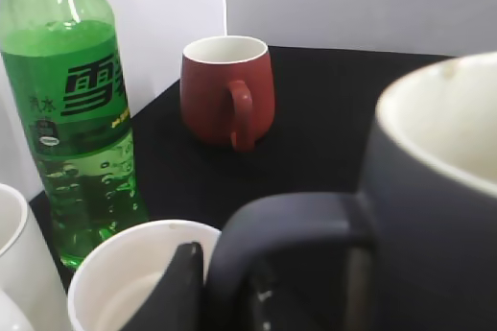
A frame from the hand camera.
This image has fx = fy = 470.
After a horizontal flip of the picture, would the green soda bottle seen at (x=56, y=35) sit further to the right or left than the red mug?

Right.

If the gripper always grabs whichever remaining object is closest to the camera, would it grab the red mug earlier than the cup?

No.

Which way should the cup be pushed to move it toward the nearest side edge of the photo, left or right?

Left.

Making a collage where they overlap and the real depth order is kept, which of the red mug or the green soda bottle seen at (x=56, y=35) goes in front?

The green soda bottle.

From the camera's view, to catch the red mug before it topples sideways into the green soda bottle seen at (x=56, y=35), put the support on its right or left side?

Left.

